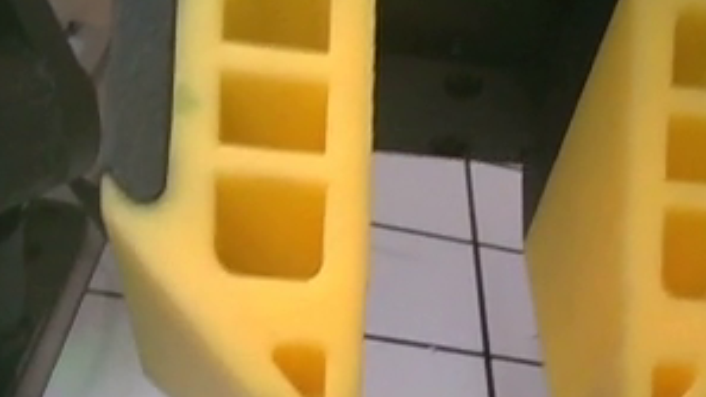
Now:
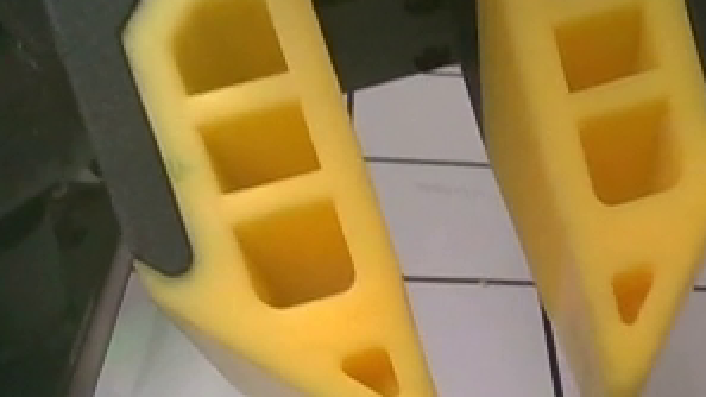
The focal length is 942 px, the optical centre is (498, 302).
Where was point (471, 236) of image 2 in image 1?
[424, 302]
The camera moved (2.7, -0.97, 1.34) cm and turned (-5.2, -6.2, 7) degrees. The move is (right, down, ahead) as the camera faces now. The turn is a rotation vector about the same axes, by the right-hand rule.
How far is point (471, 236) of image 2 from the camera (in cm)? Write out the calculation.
In image 1: (424, 302)
Lens distortion: small
Corrected for the turn = (424, 302) rotated by (5.2, 6.2, -7) degrees = (521, 219)
Parallax in x = 521 − 471 = 50 px
Pixels from centre = 521 − 498 = 23 px
Depth = (focal length × move right − pixels from centre × move ahead) ÷ parallax = (942 × 2.7 − 23 × 1.34) ÷ 50 = (2543.4 − 30.82) ÷ 50 = 2512.58 ÷ 50 = 50.3 cm
